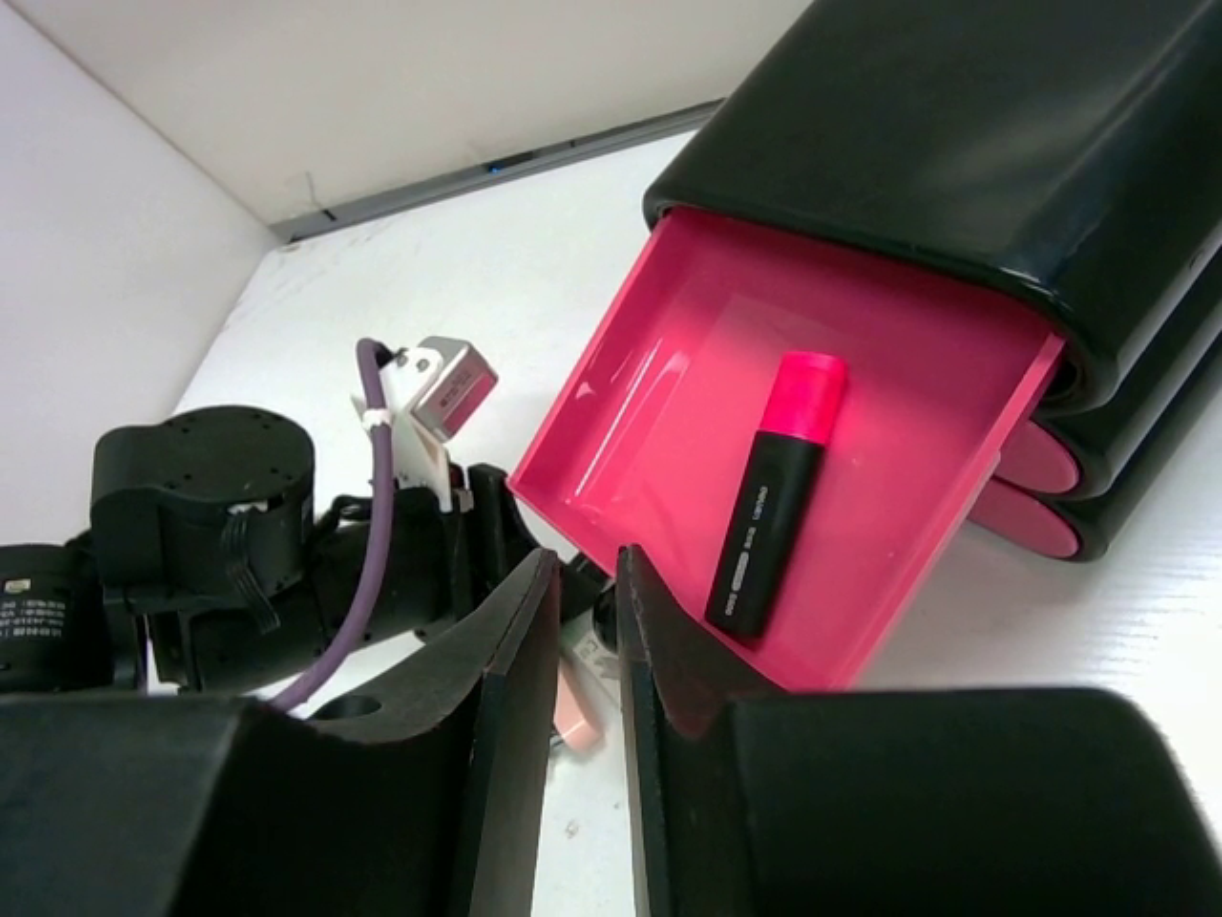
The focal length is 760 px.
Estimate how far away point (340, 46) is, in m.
0.702
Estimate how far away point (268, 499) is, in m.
0.249
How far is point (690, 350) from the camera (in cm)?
32.7
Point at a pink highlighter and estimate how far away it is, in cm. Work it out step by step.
Position in the image: (774, 493)
Edges: (730, 633), (819, 353)
Size in pixels = √((819 - 730)² + (633 - 353)²) = 294 px
True size ≈ 10.5 cm
Distance from the camera = focal length · true size / size in pixels = 760 · 10.5 / 294 = 27.1 cm
